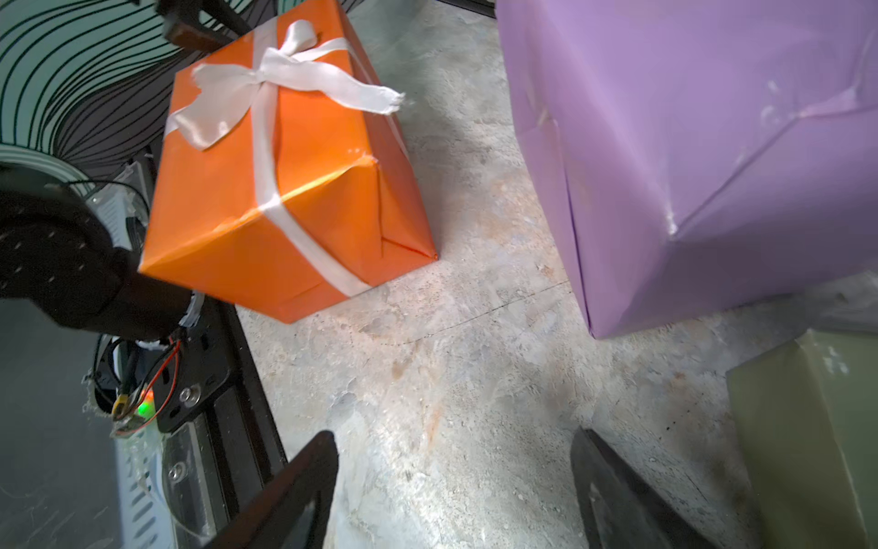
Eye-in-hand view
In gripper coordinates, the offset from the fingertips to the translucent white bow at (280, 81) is ten centimetres to the left, ten centimetres up and fourteen centimetres forward.
